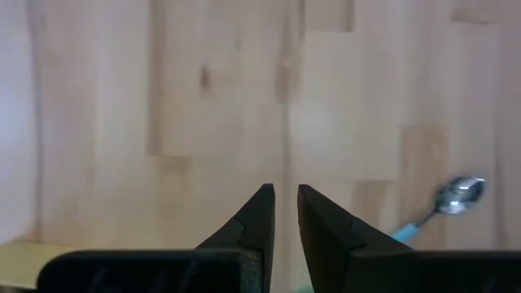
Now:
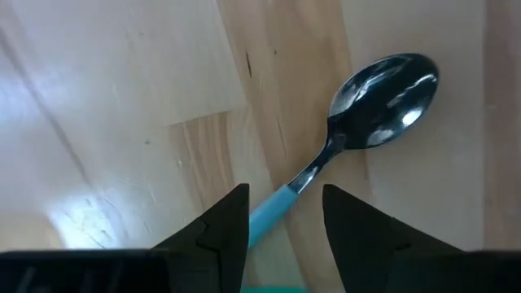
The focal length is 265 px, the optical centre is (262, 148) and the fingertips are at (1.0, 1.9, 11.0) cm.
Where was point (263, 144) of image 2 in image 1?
[400, 203]
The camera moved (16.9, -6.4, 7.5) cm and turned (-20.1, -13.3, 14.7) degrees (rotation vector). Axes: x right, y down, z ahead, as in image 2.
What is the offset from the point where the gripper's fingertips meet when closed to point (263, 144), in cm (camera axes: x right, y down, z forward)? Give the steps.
In image 1: (400, 203)
Lens distortion: small
Corrected for the turn = (400, 203) rotated by (20.1, 13.3, -14.7) degrees = (492, 58)
Disparity in x = 492 - 263 = 229 px
Pixels from centre = 492 - 262 = 230 px
Depth = (focal length * move right - pixels from centre * move ahead) / disparity = (265 * 16.9 - 230 * 7.5) / 229 = (4478.5 - 1725) / 229 = 2753.5 / 229 = 12.0 cm
Right of the camera = (x - centre x) * depth / focal length = (263 - 262) * 12.0 / 265 = 0.0 cm
Down from the camera = (y - centre y) * depth / focal length = (144 - 148) * 12.0 / 265 = -0.2 cm
From the fingertips = (right, down, depth) - fingertips = (0.0, -0.2, 12.0) - (1.0, 1.9, 11.0) = (-1.0, -2.1, 1.0) cm
Between the fingers? no
